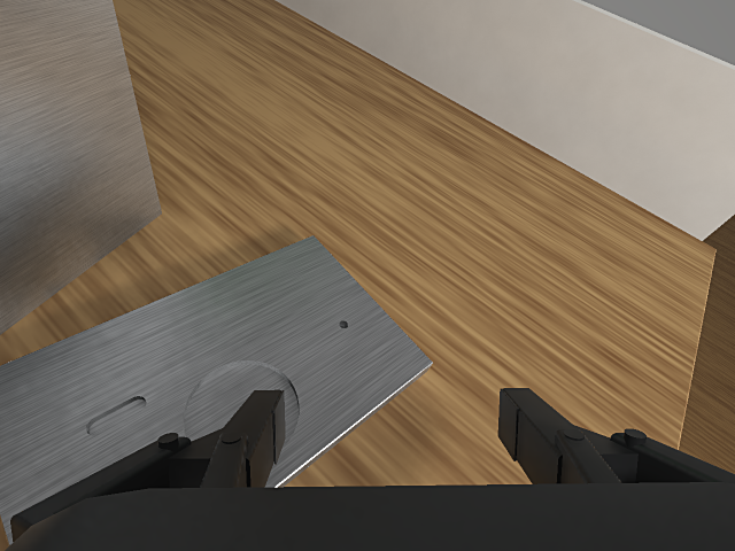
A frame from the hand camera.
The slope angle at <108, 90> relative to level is 90°.
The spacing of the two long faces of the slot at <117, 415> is 0.3in.
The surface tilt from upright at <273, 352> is 90°.
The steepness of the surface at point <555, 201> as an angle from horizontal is 0°.
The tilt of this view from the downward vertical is 42°.
